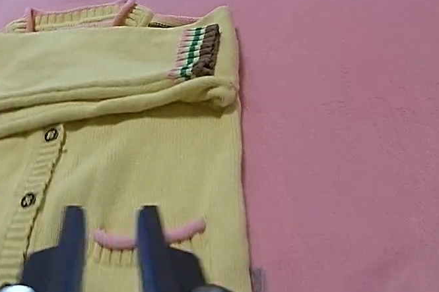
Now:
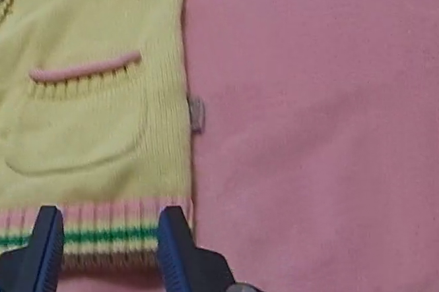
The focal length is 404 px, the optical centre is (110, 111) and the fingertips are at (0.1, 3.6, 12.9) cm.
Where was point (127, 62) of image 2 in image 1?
[192, 232]
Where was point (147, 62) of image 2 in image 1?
[212, 232]
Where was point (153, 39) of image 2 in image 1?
[216, 203]
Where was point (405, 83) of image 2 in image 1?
out of view
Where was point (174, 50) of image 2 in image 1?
[238, 218]
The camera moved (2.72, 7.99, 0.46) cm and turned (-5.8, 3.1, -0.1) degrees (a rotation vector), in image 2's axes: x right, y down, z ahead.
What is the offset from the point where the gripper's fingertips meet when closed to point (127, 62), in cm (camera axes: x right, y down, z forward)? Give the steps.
Same point in image 1: (192, 232)
Lens distortion: small
Without the rotation = (192, 232) rotated by (5.8, -3.1, 0.1) degrees = (168, 188)
Shift in y = 188 - 62 = 126 px
Pixels from centre = 188 - 111 = 77 px
Depth = (focal length × move down - pixels from centre × move ahead) / shift = (404 × 7.99 - 77 × 0.46) / 126 = (3227.96 - 35.42) / 126 = 3192.54 / 126 = 25.3 cm
Right of the camera = (x - centre x) × depth / focal length = (127 - 110) × 25.3 / 404 = 1.1 cm
Down from the camera = (y - centre y) × depth / focal length = (62 - 111) × 25.3 / 404 = -3.1 cm
From the fingertips = (right, down, depth) - fingertips = (1.1, -3.1, 25.3) - (0.1, 3.6, 12.9) = (1.0, -6.7, 12.4) cm
Between the fingers? no
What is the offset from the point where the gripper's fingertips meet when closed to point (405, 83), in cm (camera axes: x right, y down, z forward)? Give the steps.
Same point in image 1: out of view, so can't triangulate
Depth by eye ≈ 21.0 cm
Right of the camera ≈ 19.1 cm
Down from the camera ≈ -1.8 cm
From the fingertips = (right, down, depth) - fingertips = (19.1, -1.8, 21.0) - (0.1, 3.6, 12.9) = (19.0, -5.4, 8.1) cm
Between the fingers? no
